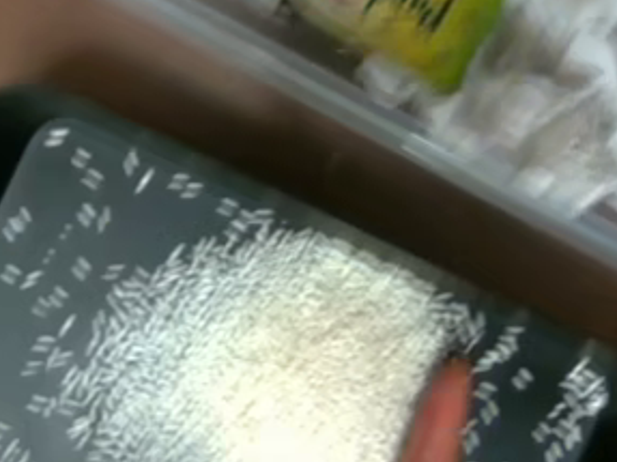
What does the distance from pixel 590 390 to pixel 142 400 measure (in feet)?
0.57

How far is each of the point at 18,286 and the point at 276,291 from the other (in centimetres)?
9.8

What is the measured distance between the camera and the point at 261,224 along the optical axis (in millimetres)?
267

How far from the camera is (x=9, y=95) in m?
0.23

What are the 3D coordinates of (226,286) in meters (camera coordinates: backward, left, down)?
(-0.267, 0.031, 0.021)

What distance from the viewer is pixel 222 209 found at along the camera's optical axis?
0.27m

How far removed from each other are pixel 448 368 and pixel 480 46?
119 millimetres

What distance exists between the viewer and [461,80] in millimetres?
233

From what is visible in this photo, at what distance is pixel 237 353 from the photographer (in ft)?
0.88

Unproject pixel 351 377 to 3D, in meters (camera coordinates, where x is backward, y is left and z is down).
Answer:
(-0.271, -0.016, 0.056)

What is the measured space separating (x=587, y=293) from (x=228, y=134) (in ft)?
0.51

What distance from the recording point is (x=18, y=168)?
26.0cm

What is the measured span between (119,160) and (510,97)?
14.3 cm

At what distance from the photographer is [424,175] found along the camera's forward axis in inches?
10.74

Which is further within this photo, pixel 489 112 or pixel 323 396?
pixel 323 396

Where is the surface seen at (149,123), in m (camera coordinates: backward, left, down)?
(-0.266, 0.061, -0.041)

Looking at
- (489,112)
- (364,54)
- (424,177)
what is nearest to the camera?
(489,112)

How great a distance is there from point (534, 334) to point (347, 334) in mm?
74

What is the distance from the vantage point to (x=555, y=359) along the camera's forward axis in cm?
27.8

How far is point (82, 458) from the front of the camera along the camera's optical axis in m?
0.27

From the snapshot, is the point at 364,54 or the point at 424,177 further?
the point at 424,177

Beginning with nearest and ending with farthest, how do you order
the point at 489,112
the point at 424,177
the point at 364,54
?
the point at 489,112, the point at 364,54, the point at 424,177
